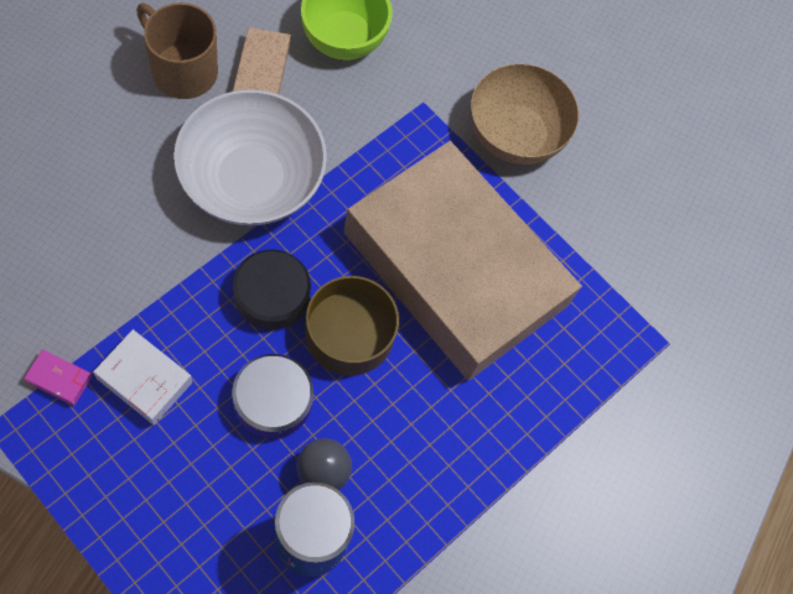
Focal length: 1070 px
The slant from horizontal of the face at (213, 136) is 37°.
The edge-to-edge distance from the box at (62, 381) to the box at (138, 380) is 0.006 m.
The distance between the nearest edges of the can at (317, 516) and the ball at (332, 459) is 0.006 m.
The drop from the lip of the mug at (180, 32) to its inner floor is 0.074 m.
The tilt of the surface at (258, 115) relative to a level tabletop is 43°.
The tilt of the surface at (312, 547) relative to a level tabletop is 0°.
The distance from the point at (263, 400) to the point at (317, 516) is 0.162 m.
